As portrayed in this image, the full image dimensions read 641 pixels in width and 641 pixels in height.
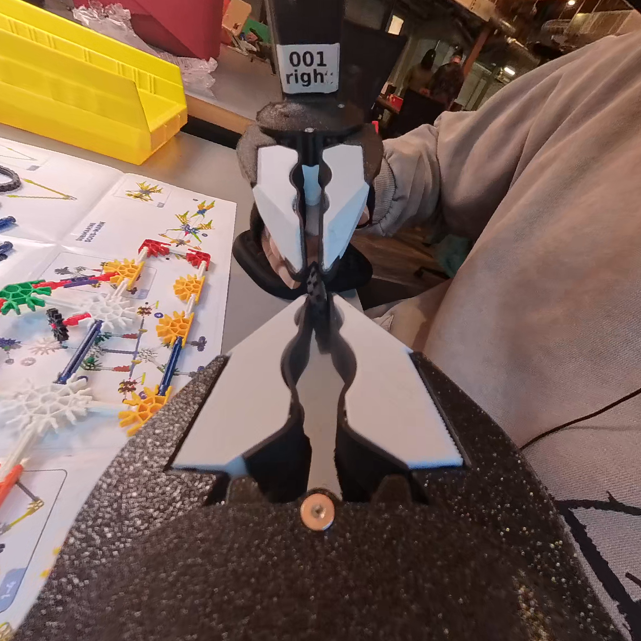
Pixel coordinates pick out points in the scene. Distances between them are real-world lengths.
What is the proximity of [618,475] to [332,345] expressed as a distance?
158mm

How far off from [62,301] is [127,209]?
0.176 metres

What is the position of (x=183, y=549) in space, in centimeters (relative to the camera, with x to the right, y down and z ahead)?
(-2.2, 3.7, 4.7)

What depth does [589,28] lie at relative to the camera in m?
4.133

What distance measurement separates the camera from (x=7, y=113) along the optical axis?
374 mm

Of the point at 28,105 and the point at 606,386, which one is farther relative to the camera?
the point at 28,105

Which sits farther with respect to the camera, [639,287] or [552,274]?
[552,274]

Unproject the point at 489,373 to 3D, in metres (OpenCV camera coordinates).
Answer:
(0.122, 0.038, 0.204)

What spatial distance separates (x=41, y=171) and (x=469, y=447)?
1.583ft

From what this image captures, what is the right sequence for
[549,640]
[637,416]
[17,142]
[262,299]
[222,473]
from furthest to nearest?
[17,142] > [262,299] > [637,416] > [222,473] > [549,640]

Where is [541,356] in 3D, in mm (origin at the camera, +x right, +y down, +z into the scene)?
(142, 23, 183)

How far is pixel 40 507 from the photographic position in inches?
5.56

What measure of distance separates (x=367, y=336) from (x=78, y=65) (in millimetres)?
474

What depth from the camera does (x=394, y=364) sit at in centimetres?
9.1

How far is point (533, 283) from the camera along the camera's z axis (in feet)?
0.664

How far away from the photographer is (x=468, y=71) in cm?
502.1

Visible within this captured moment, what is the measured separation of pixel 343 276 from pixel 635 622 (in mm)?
324

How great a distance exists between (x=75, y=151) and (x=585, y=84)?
0.564 meters

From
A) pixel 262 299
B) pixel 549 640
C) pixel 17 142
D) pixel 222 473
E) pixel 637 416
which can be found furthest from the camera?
pixel 17 142

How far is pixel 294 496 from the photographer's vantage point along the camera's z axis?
0.181 metres

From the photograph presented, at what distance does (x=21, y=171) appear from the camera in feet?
1.071

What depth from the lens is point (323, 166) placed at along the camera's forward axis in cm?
17.7
